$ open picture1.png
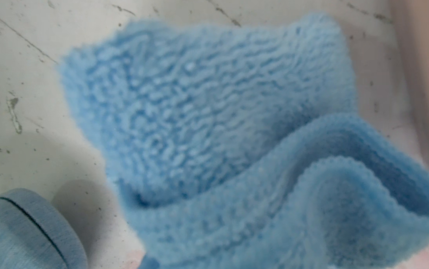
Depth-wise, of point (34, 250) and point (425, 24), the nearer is point (425, 24).
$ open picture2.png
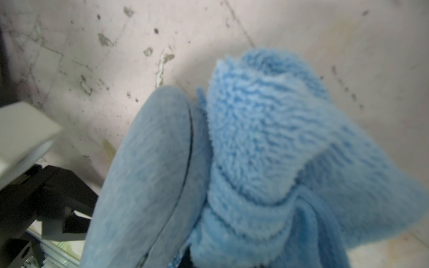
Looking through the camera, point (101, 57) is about 0.10 meters away.
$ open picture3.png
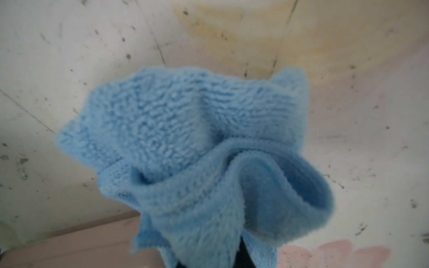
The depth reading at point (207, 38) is 0.07 meters.
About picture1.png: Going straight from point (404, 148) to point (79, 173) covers 0.18 meters.
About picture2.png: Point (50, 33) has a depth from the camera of 0.10 meters.
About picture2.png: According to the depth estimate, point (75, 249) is 0.22 meters from the camera.
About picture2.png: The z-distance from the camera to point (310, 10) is 0.06 meters.
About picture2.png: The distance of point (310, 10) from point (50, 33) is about 0.16 meters.
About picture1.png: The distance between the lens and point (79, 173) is 0.18 meters.
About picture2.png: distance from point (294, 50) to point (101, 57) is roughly 0.11 meters
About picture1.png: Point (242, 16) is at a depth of 0.11 meters.
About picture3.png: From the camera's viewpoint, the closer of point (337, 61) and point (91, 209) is point (337, 61).
